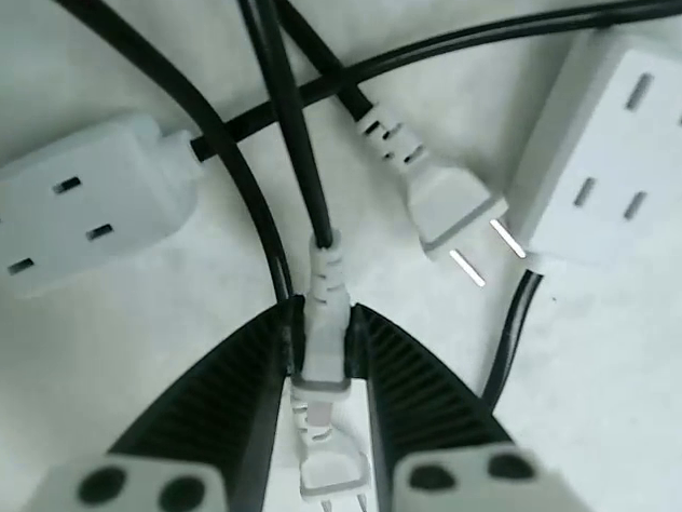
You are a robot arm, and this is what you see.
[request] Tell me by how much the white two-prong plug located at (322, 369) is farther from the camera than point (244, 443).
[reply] Just about 41 millimeters.
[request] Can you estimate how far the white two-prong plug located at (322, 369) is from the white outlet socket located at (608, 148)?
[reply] Looks like 85 millimeters.
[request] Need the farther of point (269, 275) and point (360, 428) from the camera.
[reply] Farther: point (360, 428)
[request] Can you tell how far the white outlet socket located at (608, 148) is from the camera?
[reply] Close to 107 millimeters.
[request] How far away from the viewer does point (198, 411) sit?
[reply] 92 millimeters, roughly.
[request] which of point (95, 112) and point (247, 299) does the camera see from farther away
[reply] The farther one is point (247, 299).
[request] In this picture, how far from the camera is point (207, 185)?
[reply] Approximately 134 millimeters.
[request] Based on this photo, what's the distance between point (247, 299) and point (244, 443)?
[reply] I get 70 millimeters.
